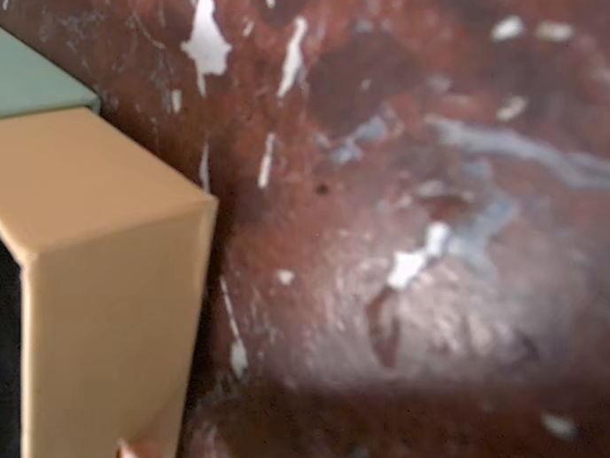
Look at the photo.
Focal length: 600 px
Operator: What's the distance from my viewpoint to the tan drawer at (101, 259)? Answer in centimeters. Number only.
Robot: 7.7
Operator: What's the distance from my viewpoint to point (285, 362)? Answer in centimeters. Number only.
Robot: 9.3
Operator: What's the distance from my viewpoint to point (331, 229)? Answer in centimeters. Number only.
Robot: 8.2
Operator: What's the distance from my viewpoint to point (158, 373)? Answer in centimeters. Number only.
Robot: 9.7
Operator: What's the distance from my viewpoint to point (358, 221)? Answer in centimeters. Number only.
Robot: 7.9
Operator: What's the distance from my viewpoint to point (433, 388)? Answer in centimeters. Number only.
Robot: 7.9
